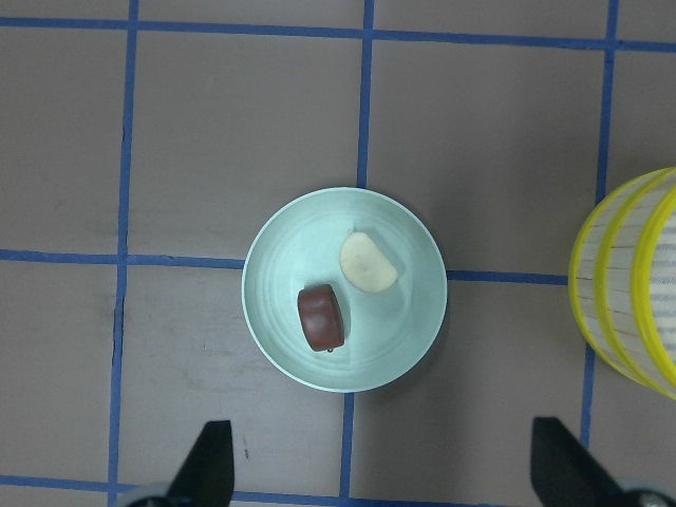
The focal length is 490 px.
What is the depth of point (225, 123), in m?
0.503
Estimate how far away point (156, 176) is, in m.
0.505
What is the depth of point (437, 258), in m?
0.475
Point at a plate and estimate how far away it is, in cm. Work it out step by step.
Location: (296, 254)
Edge pixels: (242, 290), (447, 290)
Apparent size = 447 - 242 = 205 px
Actual size ~ 20.1 cm
Distance = focal length * actual size / apparent size = 490 * 20.1 / 205 = 48.0 cm
